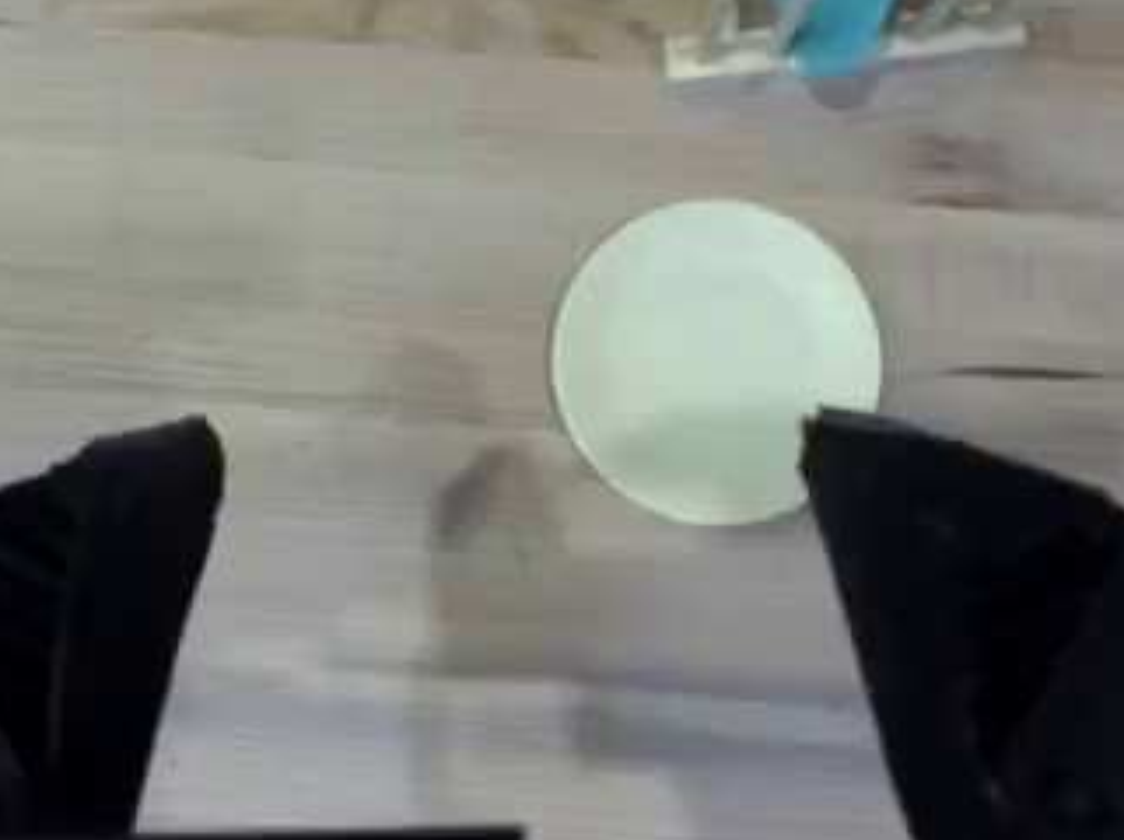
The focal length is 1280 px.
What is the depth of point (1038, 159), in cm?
46.2
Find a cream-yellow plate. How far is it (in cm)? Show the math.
Position in the image: (716, 337)
Opposite edges: (617, 485), (807, 229)
Size in the image = sqrt((807 - 617)**2 + (485 - 229)**2) = 319 px
True size ~ 11.3 cm
Depth = focal length * true size / size in the image = 1280 * 11.3 / 319 = 45.3 cm
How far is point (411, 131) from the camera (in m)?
0.470
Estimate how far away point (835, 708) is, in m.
0.444
